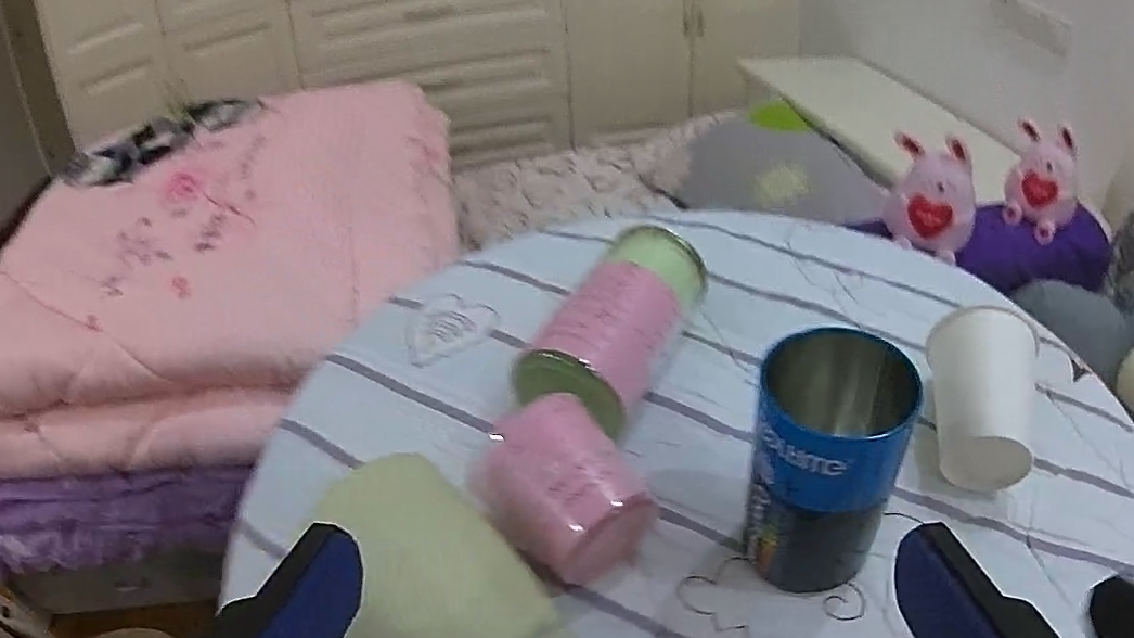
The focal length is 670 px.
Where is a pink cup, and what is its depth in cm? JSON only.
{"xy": [563, 495], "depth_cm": 27.6}
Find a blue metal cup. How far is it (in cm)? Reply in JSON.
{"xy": [840, 396], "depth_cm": 27.4}
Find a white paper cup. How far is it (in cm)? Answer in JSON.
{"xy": [984, 347], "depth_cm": 32.9}
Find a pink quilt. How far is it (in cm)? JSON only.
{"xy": [147, 323], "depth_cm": 68.9}
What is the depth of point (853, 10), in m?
1.72
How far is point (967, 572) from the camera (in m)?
0.09
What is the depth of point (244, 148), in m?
1.06
